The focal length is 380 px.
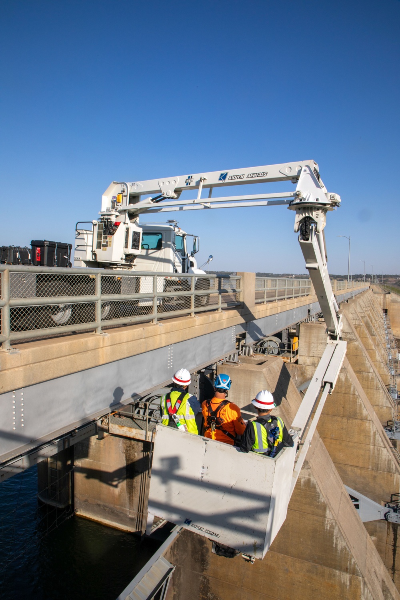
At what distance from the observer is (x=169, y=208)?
32.1 ft

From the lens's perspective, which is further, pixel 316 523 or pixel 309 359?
pixel 309 359

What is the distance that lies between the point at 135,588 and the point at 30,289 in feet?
15.6

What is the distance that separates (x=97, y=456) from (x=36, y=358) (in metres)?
9.78

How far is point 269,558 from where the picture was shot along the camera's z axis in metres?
7.47

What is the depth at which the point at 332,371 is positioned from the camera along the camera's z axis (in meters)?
8.62

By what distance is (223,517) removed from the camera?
3.90 meters

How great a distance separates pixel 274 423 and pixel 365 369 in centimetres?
1660

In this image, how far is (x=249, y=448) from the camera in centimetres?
379

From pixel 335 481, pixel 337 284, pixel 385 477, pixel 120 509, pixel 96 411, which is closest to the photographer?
pixel 96 411

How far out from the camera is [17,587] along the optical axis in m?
10.4

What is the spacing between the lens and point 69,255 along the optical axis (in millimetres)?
7148

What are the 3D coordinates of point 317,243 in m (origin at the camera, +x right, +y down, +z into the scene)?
(2.38, -1.13, 7.59)

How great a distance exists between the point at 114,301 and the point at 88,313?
1.38ft

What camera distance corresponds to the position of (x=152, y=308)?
631 cm

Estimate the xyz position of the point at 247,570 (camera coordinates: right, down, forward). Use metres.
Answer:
(0.92, 5.22, 7.26)

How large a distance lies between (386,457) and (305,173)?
39.5ft

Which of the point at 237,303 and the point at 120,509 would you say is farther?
the point at 120,509

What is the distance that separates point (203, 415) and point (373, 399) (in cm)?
1741

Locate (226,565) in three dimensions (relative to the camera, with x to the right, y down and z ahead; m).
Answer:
(0.51, 5.12, 7.25)

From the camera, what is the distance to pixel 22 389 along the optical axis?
3594 millimetres

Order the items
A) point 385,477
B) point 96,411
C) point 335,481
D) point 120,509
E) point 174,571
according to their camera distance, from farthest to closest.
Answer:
point 385,477 → point 120,509 → point 335,481 → point 174,571 → point 96,411

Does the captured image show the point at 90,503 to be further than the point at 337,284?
No
